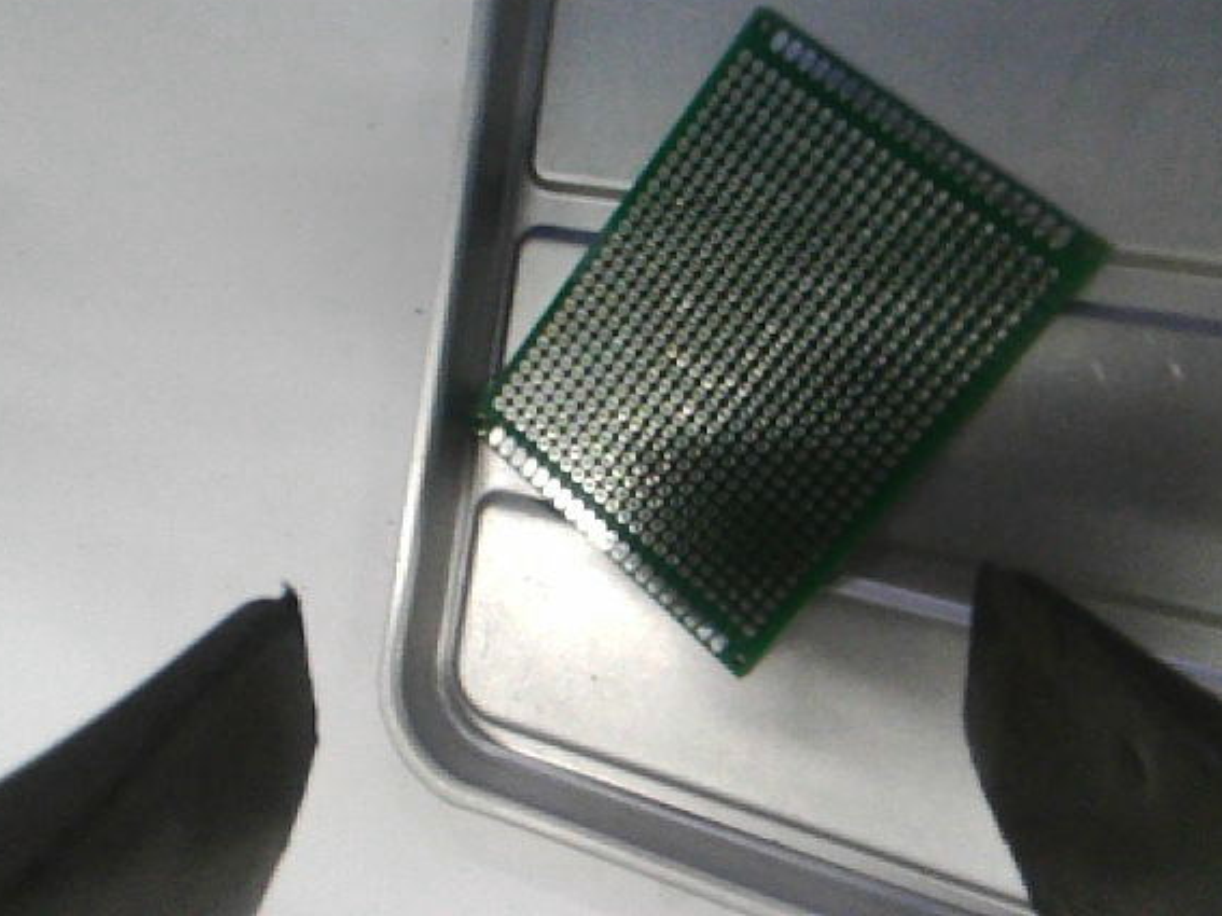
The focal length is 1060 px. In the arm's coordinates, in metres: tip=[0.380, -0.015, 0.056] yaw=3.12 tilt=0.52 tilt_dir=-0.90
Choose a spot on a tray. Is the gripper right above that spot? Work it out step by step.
Tray: at (1111, 42)
Where the gripper would land: (749, 593)
Error right in the image ≈ 0.051 m
Error up in the image ≈ 0.075 m
Image right, in the arm's axes = (cos(yaw), sin(yaw)) = (cos(3.12), sin(3.12)) = (-1.000, 0.022)
Image up, in the arm's axes = (-sin(yaw), cos(yaw)) = (-0.022, -1.000)
Move = error right × image right + error up × image up = 0.051 × (-1.000, 0.022) + 0.075 × (-0.022, -1.000) = (-0.053, -0.074) m
Target = tip + move = (0.380, -0.015) + (-0.053, -0.074) = (0.327, -0.089) m
Length of the move = √((-0.053)² + (-0.074)²) = 0.091 m
Lined up (within 0.02 m)? 0.091 ≥ 0.02, so no
